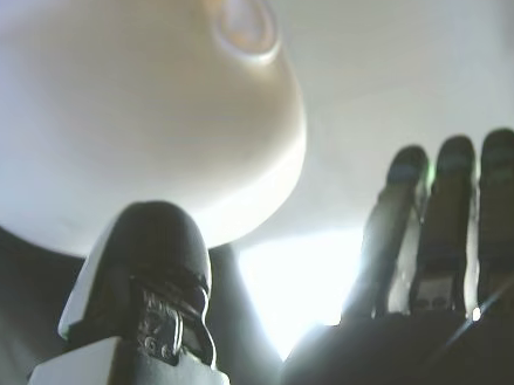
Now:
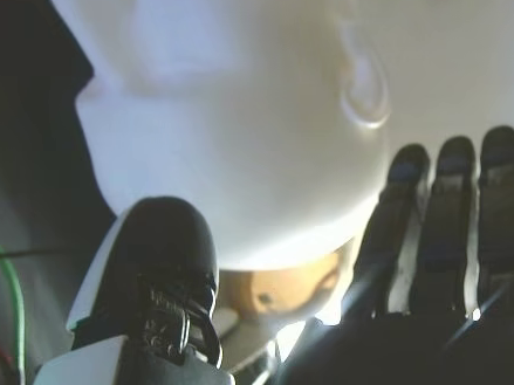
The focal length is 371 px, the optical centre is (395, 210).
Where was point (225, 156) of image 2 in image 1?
[85, 117]
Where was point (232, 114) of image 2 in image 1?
[79, 66]
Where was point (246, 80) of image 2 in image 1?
[85, 24]
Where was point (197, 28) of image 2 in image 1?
out of view
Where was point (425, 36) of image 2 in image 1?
out of view
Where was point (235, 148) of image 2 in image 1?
[95, 105]
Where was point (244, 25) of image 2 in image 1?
out of view
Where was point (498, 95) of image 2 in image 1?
[432, 36]
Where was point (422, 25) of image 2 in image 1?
out of view
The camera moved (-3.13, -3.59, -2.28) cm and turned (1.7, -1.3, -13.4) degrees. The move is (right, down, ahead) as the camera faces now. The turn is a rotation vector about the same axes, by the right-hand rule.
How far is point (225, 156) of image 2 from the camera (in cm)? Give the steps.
Match in image 1: (85, 117)
Lens distortion: too large to triangulate
Depth ≈ 17.1 cm
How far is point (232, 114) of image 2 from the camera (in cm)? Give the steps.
Match in image 1: (79, 66)
Lens distortion: too large to triangulate
Depth ≈ 16.7 cm
